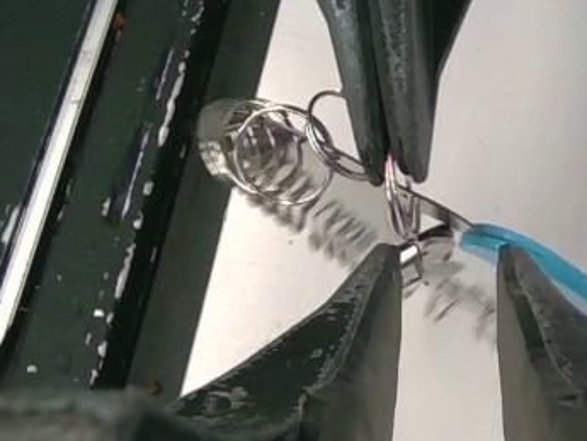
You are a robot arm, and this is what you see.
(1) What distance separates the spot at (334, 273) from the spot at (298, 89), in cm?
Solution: 10.1cm.
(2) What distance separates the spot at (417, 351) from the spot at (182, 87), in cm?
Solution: 18.8cm.
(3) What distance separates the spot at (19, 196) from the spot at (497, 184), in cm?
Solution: 24.3cm.
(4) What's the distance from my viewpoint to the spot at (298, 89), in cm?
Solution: 39.6cm.
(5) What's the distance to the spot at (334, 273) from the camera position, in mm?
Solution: 369mm.
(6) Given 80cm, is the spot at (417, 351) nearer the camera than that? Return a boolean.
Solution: True
